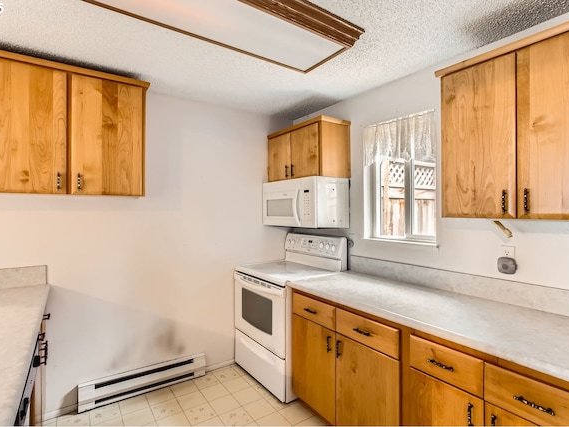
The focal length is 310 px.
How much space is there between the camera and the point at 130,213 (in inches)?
95.5

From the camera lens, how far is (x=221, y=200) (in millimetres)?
2863

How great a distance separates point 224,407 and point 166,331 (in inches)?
30.0

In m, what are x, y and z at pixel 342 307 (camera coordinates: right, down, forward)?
(0.35, 0.57, 1.91)

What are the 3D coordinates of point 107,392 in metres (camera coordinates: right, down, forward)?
(-1.30, 1.32, 2.28)

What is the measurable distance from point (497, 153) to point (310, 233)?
1833mm

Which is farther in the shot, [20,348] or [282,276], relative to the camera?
[282,276]

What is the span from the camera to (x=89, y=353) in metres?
2.28

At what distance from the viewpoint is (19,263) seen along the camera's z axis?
2035 millimetres

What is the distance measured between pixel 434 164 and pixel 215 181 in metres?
1.79

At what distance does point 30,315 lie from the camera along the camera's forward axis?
146 cm

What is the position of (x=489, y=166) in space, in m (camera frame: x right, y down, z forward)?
(0.99, -0.23, 1.53)

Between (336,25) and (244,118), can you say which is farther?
(244,118)

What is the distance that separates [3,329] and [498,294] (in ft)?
7.91

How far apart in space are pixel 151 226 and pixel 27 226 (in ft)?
2.58

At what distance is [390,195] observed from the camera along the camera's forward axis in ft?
8.24

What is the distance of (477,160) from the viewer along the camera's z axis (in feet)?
5.16

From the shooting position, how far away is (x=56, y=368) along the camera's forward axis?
2171mm

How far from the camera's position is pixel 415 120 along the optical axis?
87.2 inches

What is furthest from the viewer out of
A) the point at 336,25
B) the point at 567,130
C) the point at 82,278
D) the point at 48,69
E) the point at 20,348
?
the point at 82,278

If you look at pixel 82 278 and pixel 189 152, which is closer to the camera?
pixel 82 278

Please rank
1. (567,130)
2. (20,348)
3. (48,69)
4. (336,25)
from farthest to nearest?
(48,69) > (336,25) > (567,130) > (20,348)

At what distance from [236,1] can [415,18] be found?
89 centimetres
